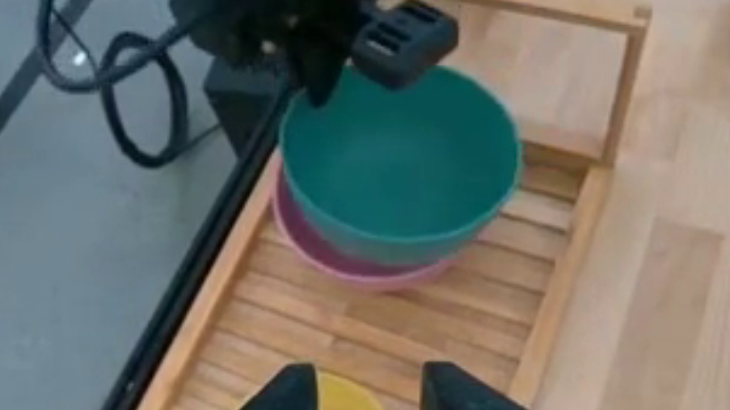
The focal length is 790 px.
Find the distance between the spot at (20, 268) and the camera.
65 in
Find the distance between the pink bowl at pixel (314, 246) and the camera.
21 in
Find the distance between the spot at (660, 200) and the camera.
24 in
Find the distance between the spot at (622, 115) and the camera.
21 in
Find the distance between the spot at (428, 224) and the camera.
22 in
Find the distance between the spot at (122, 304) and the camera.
62 in
